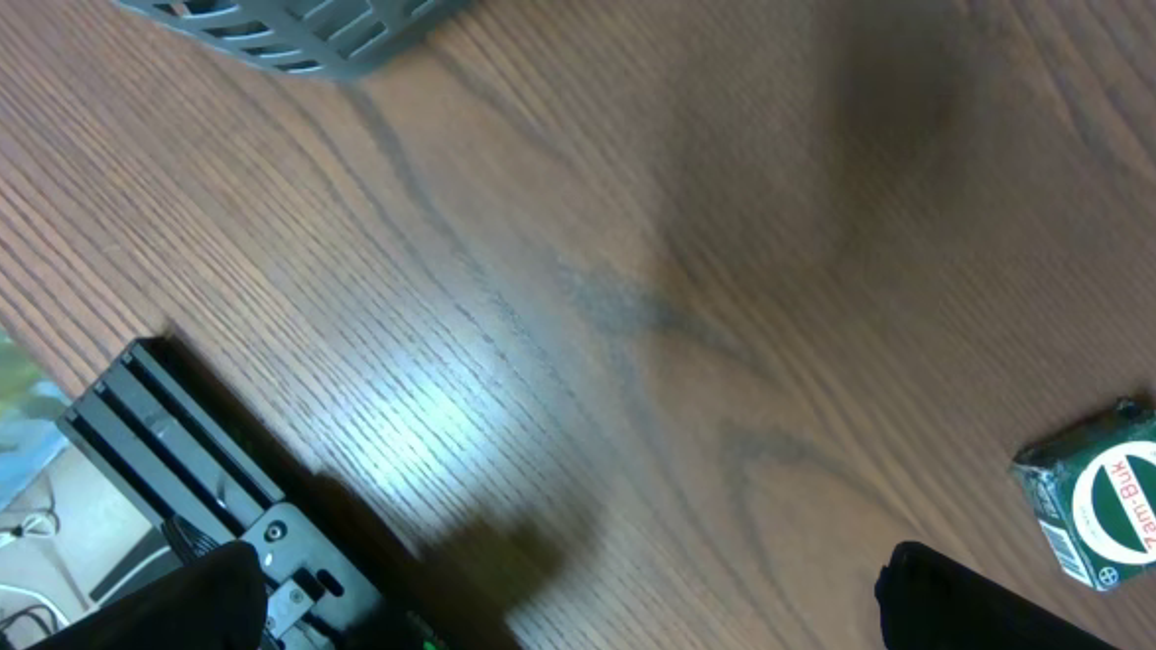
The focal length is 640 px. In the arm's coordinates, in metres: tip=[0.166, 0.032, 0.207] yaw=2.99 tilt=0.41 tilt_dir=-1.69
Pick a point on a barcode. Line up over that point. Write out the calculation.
Barcode: pixel (1062, 544)
Spot straight below the gripper: (571, 400)
Gap right in the image ≈ 0.232 m
Gap up in the image ≈ -0.062 m
Image right, in the arm's axes = (cos(yaw), sin(yaw)) = (cos(2.99), sin(2.99)) = (-0.989, 0.151)
Image up, in the arm's axes = (-sin(yaw), cos(yaw)) = (-0.151, -0.989)
Move = gap right * image right + gap up * image up = 0.232 * (-0.989, 0.151) + (-0.062) * (-0.151, -0.989) = (-0.220, 0.096) m
New position = tip + move = (0.166, 0.032) + (-0.220, 0.096) = (-0.054, 0.128) m
Length of the move = sqrt((-0.220)^2 + 0.096^2) = 0.240 m
Already lined up (within 0.02 m)? 0.240 >= 0.02, so no
